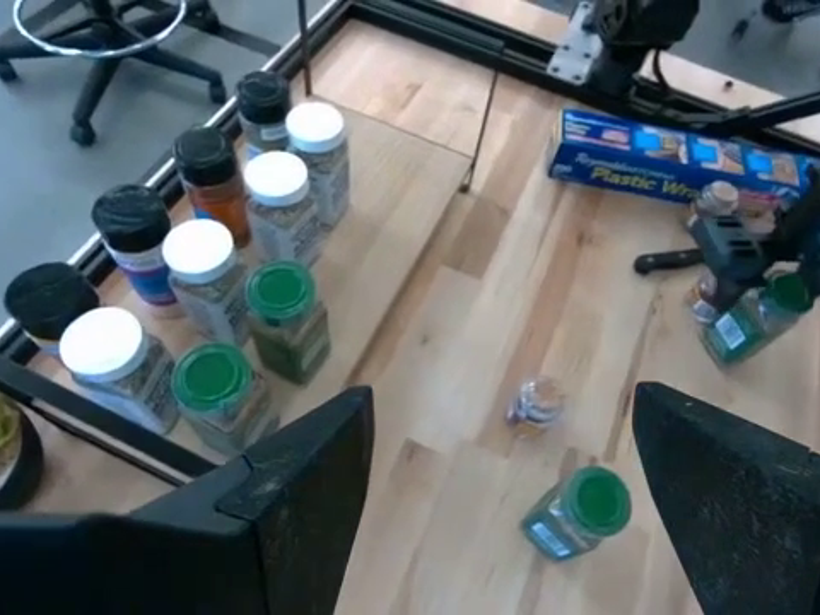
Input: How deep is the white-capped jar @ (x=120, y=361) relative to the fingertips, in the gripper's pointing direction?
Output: 19.3cm
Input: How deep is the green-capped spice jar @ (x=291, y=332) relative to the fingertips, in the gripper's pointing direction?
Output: 24.3cm
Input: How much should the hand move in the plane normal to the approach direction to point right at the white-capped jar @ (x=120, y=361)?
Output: left: 20.1cm and down: 8.0cm
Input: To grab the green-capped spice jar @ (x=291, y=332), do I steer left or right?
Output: left
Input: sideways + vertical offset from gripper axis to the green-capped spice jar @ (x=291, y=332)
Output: left: 11.5cm and down: 8.2cm
